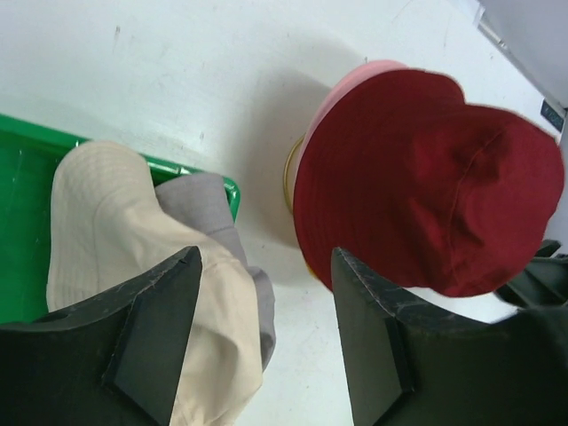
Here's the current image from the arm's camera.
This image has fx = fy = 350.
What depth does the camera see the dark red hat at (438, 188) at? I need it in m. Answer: 0.24 meters
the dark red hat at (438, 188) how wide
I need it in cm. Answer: 20 centimeters
